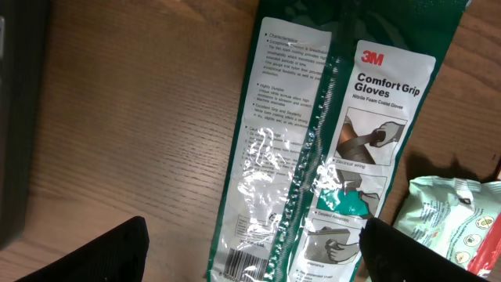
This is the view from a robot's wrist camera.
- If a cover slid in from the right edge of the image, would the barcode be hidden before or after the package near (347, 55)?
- after
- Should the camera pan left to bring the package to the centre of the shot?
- no
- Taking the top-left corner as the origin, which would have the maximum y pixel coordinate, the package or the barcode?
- the barcode
